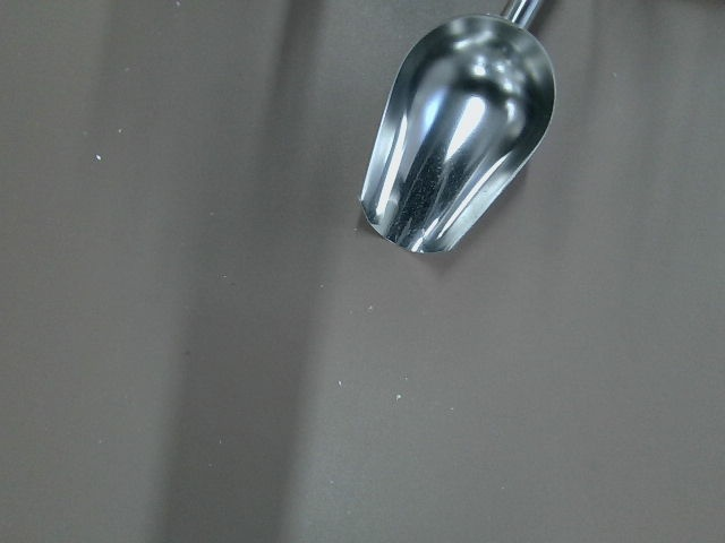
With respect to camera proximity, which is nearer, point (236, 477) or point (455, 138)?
point (455, 138)

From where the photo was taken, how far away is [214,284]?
0.36m

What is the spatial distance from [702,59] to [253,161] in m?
0.31

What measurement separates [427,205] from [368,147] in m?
0.06

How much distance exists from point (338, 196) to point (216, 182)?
8.4 centimetres

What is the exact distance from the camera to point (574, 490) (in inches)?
14.06

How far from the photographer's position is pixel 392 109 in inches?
12.98

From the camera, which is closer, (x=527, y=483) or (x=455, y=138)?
(x=455, y=138)

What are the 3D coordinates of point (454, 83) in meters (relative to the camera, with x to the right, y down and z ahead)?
(0.057, -0.118, 0.329)

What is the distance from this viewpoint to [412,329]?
14.12 inches

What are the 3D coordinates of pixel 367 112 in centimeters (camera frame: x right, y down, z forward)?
(0.3, -10.8, 36.0)

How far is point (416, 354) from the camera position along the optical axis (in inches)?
14.12

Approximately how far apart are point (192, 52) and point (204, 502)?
1.024ft

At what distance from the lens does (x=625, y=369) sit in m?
0.36

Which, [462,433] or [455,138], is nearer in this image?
[455,138]

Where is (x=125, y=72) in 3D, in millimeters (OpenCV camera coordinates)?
(-165, -137, 362)

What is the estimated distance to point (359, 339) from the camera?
0.36 m

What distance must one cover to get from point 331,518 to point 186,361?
0.484 ft

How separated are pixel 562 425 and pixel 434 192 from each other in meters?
0.18

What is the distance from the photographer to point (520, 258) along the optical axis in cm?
35.7

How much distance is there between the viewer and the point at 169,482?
0.36 metres
